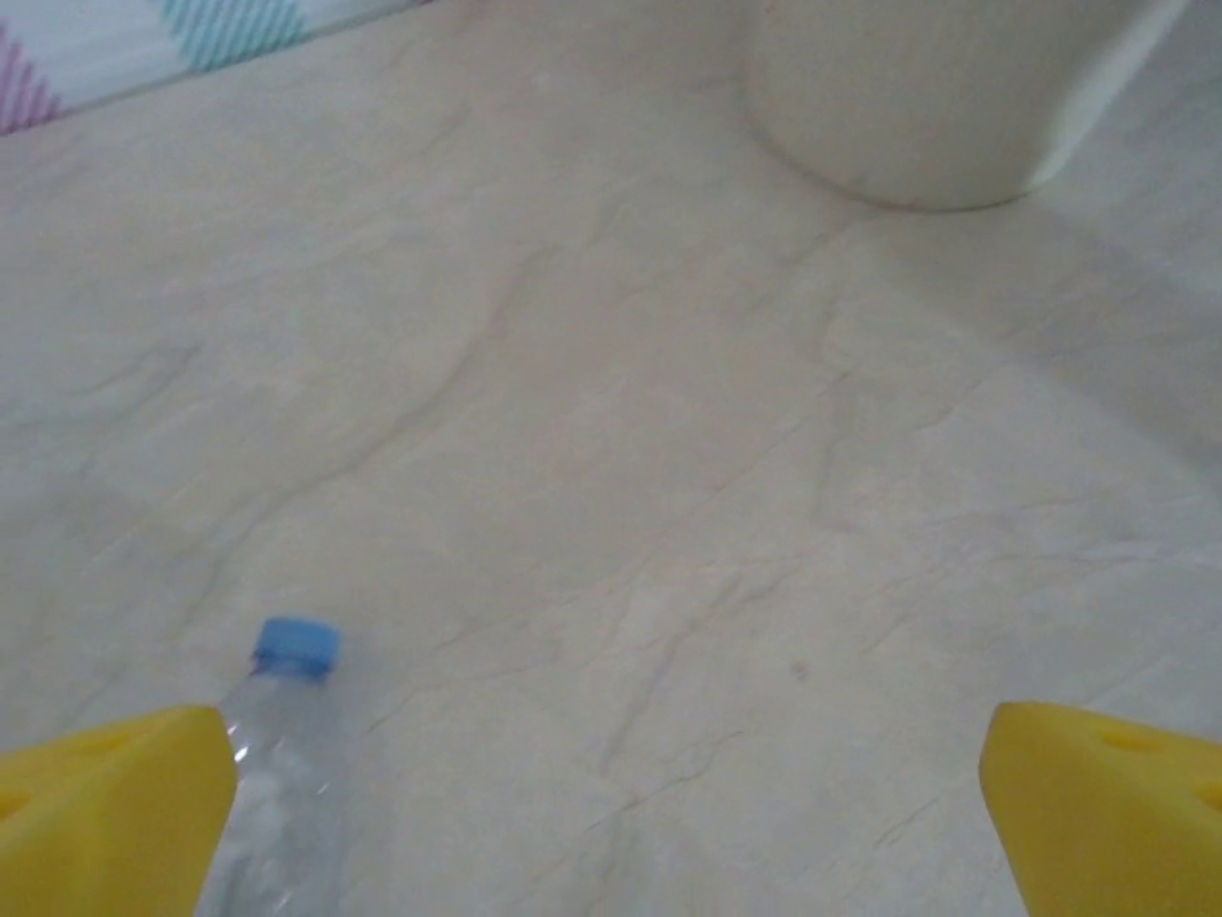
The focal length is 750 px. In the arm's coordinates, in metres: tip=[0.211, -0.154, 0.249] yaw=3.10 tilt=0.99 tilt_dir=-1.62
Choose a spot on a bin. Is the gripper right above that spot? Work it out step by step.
Bin: at (917, 96)
Going straight down, the gripper lands at: (600, 854)
Offset right in the picture ≈ 0.165 m
Offset up in the picture ≈ 0.338 m
Picture right, in the arm's axes = (cos(yaw), sin(yaw)) = (cos(3.10), sin(3.10)) = (-0.999, 0.042)
Picture up, in the arm's axes = (-sin(yaw), cos(yaw)) = (-0.042, -0.999)
Move = offset right × picture right + offset up × picture up = 0.165 × (-0.999, 0.042) + 0.338 × (-0.042, -0.999) = (-0.179, -0.331) m
Target = tip + move = (0.211, -0.154) + (-0.179, -0.331) = (0.032, -0.485) m
Distance to move = √((-0.179)² + (-0.331)²) = 0.376 m
Lined up (within 0.02 m)? 0.376 ≥ 0.02, so no
